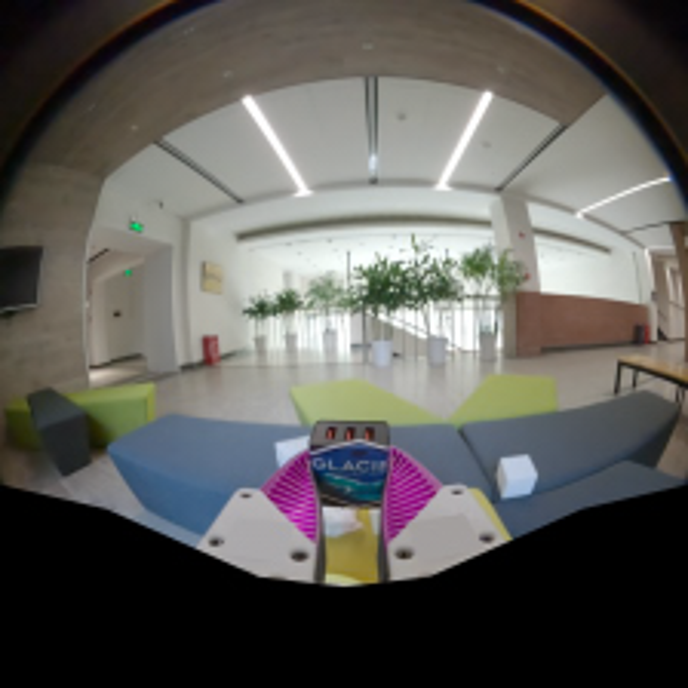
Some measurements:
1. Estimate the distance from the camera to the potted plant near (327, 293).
607.9cm, roughly.
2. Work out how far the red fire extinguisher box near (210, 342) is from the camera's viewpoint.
487.6cm.
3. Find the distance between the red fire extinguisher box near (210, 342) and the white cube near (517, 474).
My estimate is 538.5cm.
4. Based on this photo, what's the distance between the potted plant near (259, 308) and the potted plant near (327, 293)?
They're about 164.8cm apart.
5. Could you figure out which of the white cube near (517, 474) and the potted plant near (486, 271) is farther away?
The farther one is the potted plant.
